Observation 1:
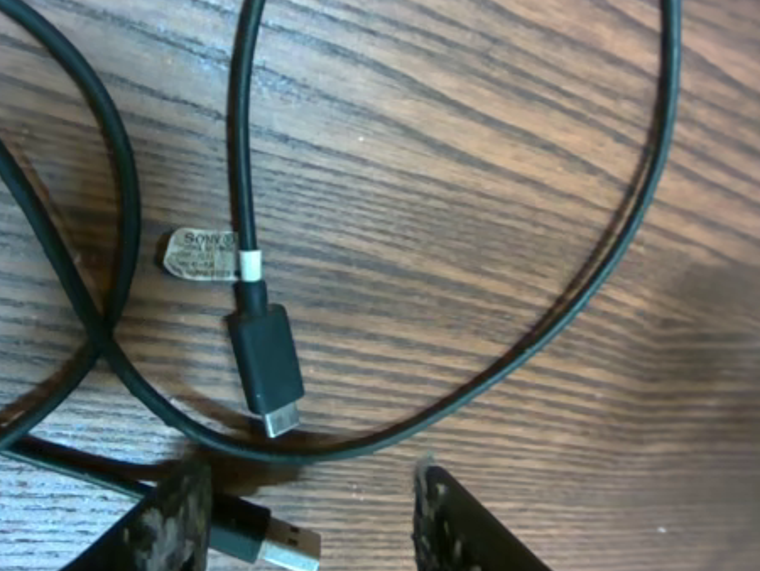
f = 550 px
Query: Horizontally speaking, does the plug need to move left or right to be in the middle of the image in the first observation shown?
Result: Right.
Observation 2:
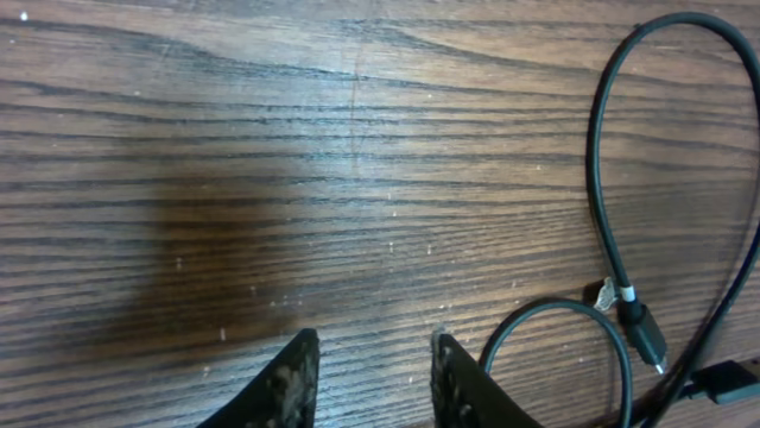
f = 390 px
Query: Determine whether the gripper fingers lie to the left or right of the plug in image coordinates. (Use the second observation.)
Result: Left.
